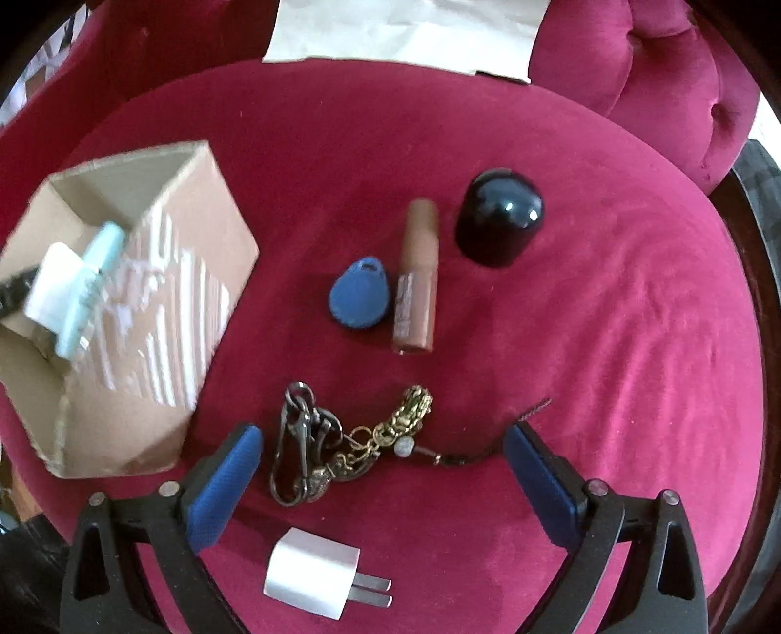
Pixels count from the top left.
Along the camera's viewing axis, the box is 8.0 cm out.
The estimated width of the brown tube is 1.6 cm.
